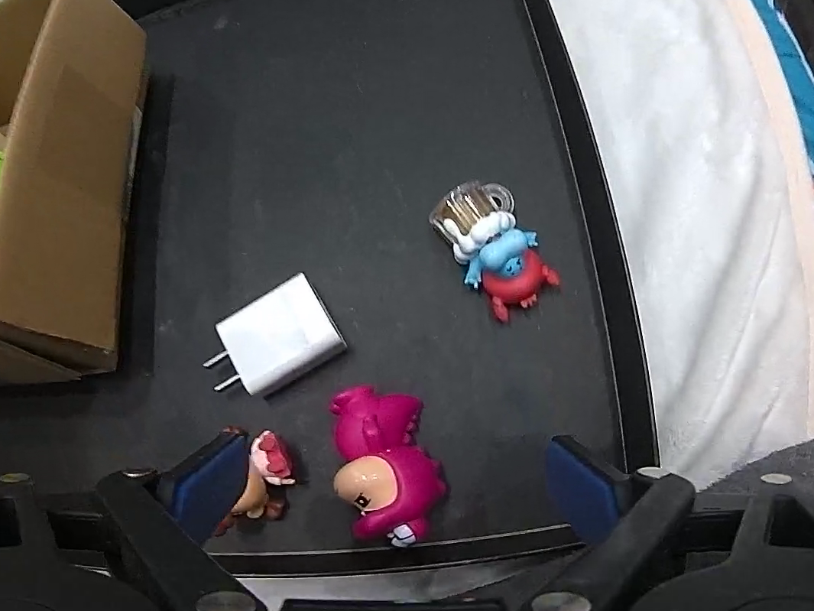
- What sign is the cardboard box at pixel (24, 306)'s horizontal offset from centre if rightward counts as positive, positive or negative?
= negative
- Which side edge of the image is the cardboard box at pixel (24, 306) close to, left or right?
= left
